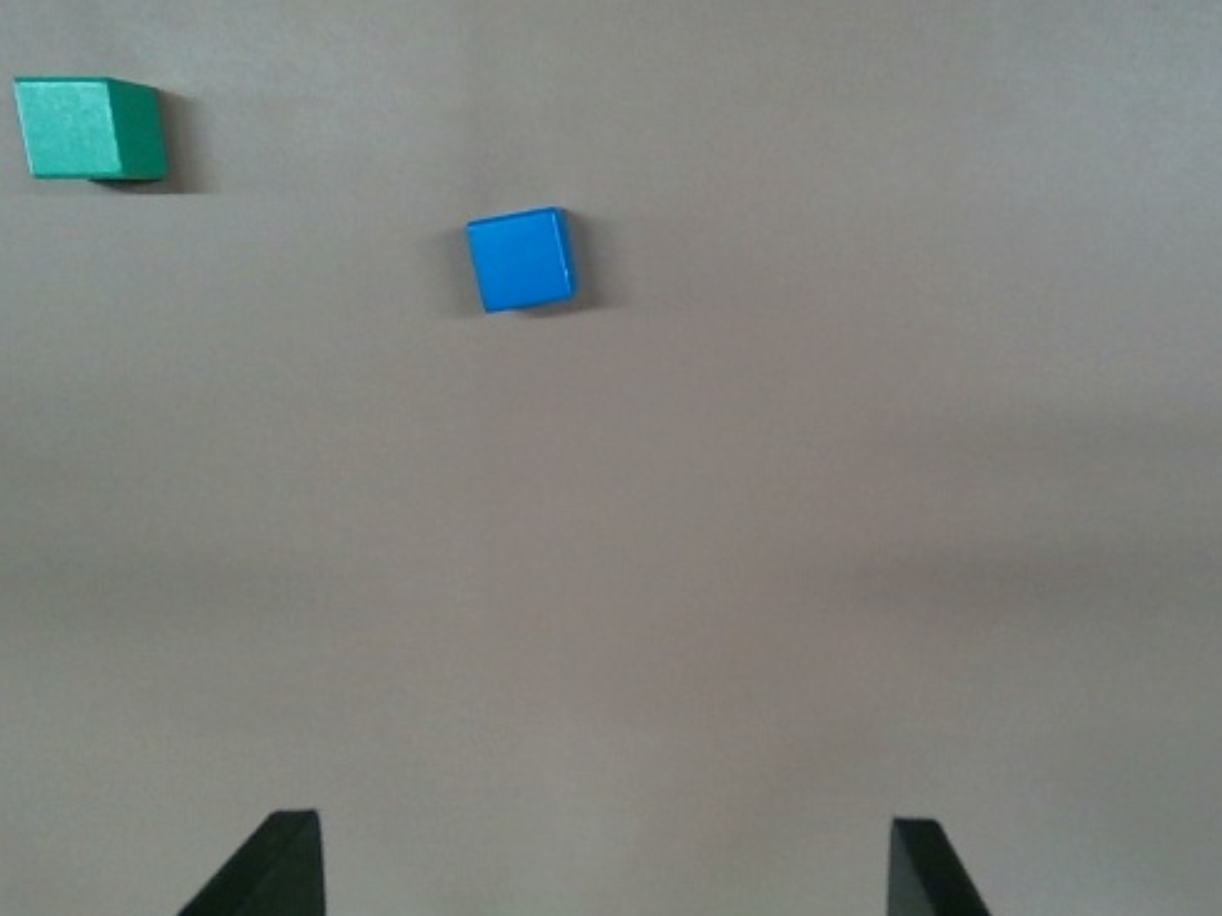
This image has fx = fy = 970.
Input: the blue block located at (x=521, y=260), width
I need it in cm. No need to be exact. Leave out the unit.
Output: 5
